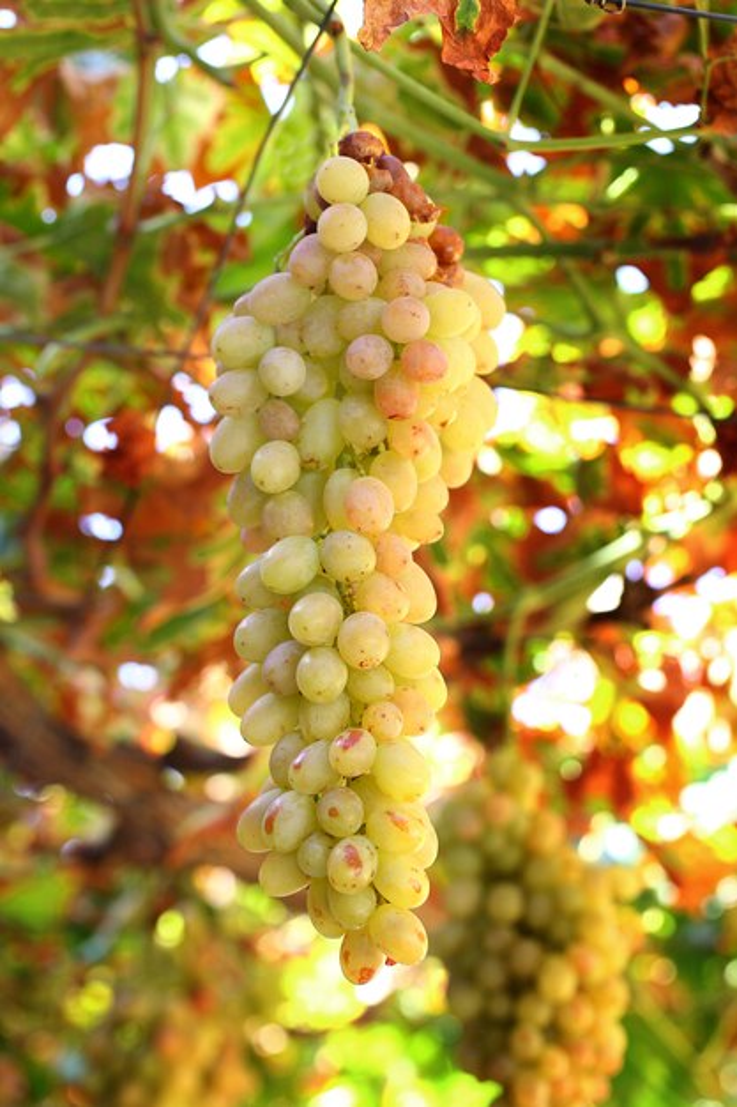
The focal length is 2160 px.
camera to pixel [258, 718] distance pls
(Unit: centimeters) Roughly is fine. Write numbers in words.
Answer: Seventy-one centimetres
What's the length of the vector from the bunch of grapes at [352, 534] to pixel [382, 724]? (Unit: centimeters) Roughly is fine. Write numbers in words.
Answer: Six centimetres
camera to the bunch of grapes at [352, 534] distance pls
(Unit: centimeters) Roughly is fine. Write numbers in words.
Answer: Seventy centimetres
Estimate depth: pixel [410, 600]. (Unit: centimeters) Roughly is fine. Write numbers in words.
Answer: Seventy-two centimetres
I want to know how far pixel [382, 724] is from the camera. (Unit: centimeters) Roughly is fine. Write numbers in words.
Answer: Seventy centimetres
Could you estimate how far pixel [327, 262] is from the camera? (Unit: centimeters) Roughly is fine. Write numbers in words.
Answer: Seventy-three centimetres
